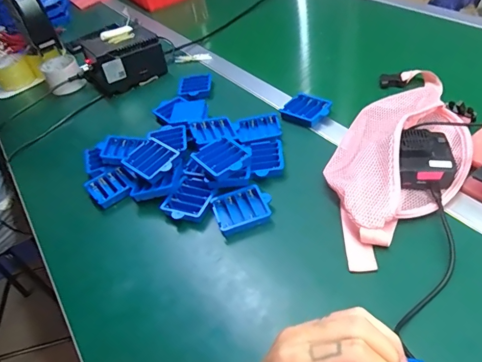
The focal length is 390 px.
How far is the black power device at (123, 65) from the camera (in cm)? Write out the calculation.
Edge pixels: (85, 73), (159, 42)
True size ≈ 17.6 cm
Apparent size = √((159 - 85)² + (73 - 42)²) = 80 px
Depth = focal length · true size / apparent size = 390 · 17.6 / 80 = 85.8 cm
